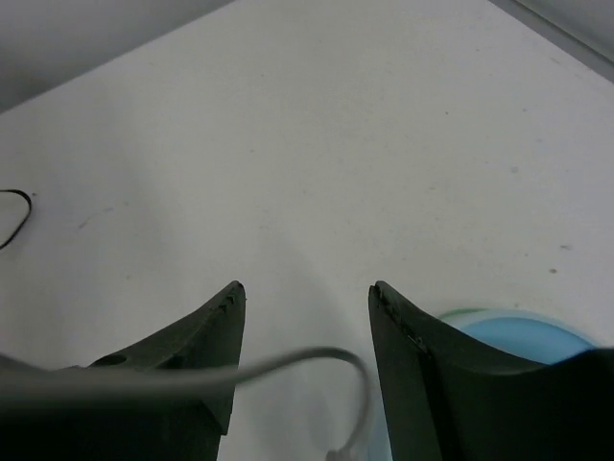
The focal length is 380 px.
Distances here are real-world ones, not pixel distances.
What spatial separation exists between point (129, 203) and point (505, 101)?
432mm

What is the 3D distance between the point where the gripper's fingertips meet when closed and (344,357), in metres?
0.184

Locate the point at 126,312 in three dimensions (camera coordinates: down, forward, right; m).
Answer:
(0.077, 0.361, -0.179)

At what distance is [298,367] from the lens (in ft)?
1.042

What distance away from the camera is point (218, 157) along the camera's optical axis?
0.433 metres

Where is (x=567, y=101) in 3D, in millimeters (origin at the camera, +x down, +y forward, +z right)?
(-142, 402, 276)

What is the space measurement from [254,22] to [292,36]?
0.068 metres

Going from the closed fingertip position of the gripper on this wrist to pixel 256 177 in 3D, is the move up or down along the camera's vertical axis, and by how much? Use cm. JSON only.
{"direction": "up", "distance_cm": 8.4}

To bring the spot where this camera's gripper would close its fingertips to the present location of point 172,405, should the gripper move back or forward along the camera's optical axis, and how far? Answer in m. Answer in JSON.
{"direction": "back", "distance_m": 0.079}

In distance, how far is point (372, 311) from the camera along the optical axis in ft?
0.464

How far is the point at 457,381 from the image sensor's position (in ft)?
0.204

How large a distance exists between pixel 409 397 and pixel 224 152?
1.275 ft

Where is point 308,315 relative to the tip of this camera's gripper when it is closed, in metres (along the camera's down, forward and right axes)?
(0.050, 0.187, -0.001)

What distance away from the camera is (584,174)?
0.361 m

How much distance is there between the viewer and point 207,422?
0.093 m

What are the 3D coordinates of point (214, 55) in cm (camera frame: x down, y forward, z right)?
(-24.5, 51.6, -13.4)

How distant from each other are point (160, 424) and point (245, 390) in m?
0.271

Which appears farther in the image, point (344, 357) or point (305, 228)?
point (305, 228)

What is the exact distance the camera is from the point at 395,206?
0.373 meters

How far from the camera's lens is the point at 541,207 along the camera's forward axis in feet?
1.153

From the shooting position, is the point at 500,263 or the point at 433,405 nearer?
the point at 433,405

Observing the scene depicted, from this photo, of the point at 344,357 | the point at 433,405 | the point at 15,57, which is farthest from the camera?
the point at 15,57

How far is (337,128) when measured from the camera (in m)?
0.428

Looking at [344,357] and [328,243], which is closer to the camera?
[344,357]

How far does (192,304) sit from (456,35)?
1.468ft

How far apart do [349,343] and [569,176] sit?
0.267 metres

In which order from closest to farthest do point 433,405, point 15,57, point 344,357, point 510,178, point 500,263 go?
point 433,405 < point 344,357 < point 500,263 < point 510,178 < point 15,57
